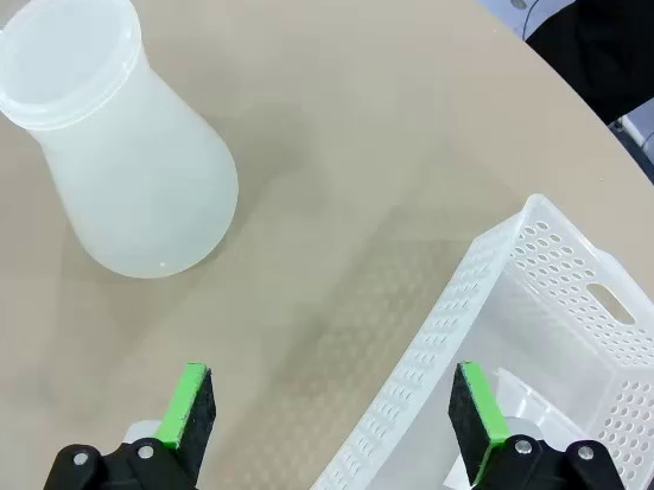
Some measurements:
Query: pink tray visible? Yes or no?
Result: no
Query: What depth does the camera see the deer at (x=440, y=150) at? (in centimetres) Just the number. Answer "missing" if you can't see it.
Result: missing
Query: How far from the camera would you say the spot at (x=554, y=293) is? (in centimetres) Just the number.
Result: 29.1
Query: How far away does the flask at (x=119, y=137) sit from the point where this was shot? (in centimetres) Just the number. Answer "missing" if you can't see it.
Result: 12.2
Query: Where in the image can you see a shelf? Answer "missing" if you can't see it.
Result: missing
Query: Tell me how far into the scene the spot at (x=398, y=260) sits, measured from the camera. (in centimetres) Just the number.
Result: 27.9
